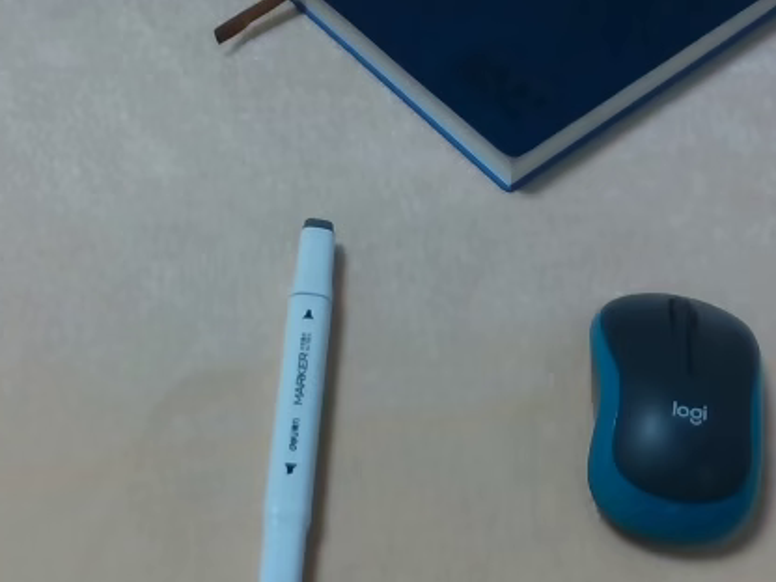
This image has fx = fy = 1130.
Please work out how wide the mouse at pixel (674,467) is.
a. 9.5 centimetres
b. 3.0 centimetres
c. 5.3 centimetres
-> c
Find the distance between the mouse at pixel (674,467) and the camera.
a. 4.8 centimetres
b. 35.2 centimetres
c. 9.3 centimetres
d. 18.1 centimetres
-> b
